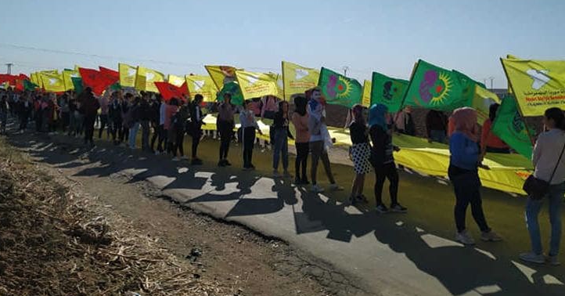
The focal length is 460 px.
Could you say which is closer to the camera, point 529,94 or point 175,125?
point 529,94

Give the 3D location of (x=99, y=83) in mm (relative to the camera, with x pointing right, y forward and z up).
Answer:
(-6558, 16412, 2317)

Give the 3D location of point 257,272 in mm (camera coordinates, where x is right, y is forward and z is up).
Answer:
(-266, 4929, -1334)

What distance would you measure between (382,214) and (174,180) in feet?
14.7

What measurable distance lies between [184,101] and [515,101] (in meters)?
9.21

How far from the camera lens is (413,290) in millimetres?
4414

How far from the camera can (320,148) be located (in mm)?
8484

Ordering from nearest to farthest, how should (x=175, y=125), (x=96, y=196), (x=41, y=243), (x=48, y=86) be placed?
(x=41, y=243) < (x=96, y=196) < (x=175, y=125) < (x=48, y=86)

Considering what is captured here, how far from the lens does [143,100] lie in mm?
13433

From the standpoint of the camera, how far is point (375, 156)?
690 cm

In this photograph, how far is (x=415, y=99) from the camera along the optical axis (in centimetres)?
924

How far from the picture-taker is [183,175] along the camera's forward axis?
32.4 ft

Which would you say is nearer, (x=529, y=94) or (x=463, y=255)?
(x=463, y=255)

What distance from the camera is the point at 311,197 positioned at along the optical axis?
7986 mm

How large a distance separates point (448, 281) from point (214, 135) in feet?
48.0

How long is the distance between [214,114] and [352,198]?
10803mm

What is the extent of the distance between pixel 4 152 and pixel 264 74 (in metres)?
7.52

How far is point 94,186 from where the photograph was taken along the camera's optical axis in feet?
28.8

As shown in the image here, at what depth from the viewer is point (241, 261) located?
524 centimetres

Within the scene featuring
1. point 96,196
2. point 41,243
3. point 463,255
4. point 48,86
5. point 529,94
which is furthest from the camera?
point 48,86

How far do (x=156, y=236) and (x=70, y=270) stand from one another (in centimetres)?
198

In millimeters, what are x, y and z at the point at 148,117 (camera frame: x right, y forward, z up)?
(-3903, 13308, 876)

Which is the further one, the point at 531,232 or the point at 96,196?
the point at 96,196
